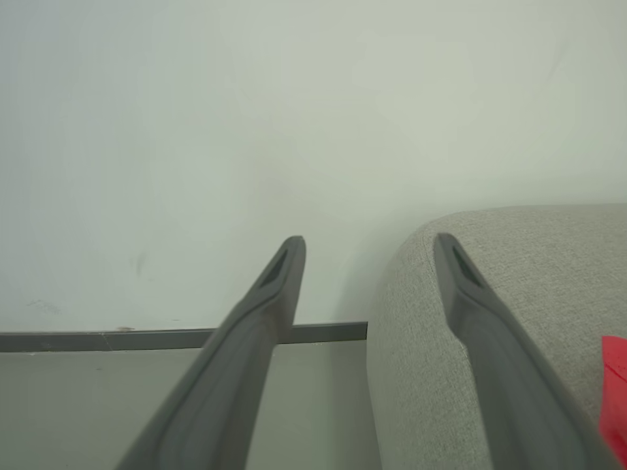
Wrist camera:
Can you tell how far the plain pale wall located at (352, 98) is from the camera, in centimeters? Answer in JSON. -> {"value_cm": 33.4}
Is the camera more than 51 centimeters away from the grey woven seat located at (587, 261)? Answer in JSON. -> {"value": false}
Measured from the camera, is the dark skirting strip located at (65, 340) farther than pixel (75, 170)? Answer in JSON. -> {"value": true}
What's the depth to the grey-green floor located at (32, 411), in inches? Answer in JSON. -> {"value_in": 19.2}
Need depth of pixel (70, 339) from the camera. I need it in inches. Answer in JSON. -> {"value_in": 22.0}
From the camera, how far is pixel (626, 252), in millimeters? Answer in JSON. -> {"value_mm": 217}
